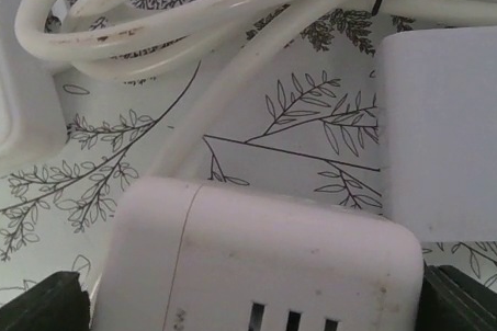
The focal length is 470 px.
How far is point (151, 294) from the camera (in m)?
0.08
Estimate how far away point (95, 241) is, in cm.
14.5
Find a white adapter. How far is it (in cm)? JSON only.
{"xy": [261, 285], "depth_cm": 8.1}
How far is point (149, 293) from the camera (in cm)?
8.4
